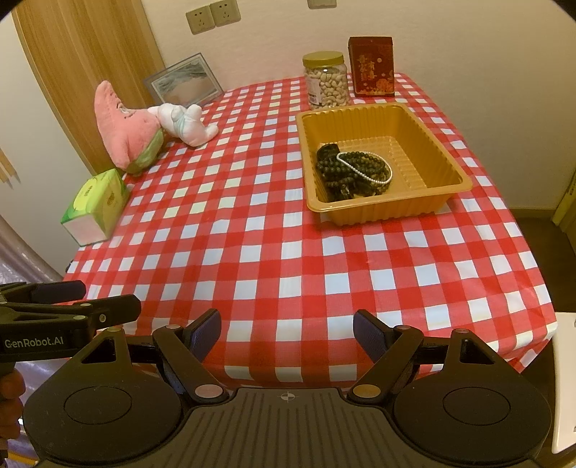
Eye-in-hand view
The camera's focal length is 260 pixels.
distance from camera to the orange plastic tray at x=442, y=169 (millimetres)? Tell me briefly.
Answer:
About 320mm.
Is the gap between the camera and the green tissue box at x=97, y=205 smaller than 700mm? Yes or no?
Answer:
yes
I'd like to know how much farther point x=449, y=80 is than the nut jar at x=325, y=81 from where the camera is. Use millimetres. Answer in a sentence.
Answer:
It's 175mm farther away.
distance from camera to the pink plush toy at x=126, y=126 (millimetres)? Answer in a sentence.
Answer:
The pink plush toy at x=126, y=126 sits about 469mm away.
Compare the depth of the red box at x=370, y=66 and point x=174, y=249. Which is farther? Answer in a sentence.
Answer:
The red box at x=370, y=66 is more distant.
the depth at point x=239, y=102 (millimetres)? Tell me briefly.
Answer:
707mm.
